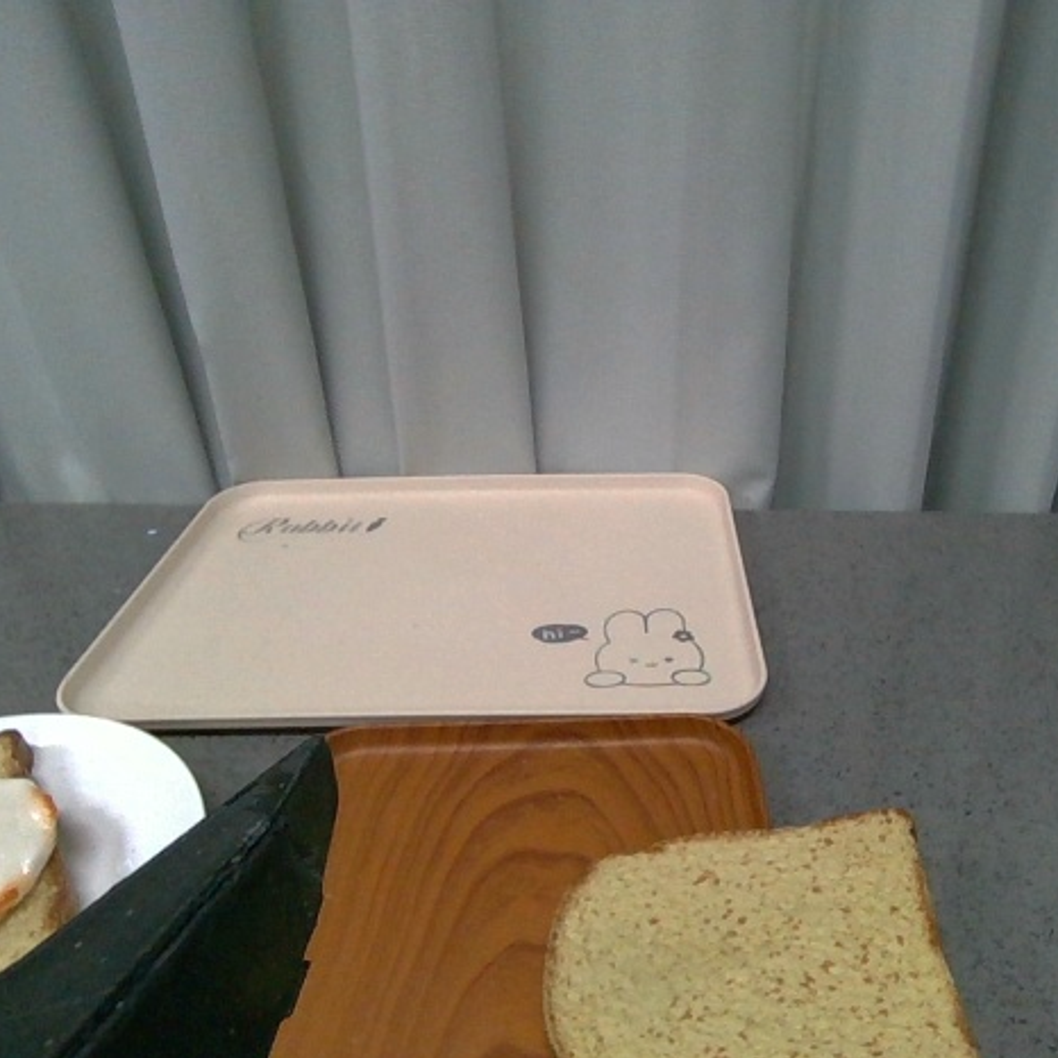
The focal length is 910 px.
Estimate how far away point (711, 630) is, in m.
0.527
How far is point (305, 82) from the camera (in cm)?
54.4
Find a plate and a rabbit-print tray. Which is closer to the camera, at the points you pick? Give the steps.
Plate: pixel (128, 795), depth: about 39.4 cm
Rabbit-print tray: pixel (359, 600), depth: about 55.6 cm
Depths: 39.4 < 55.6
Answer: plate
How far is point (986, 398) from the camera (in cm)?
63.6
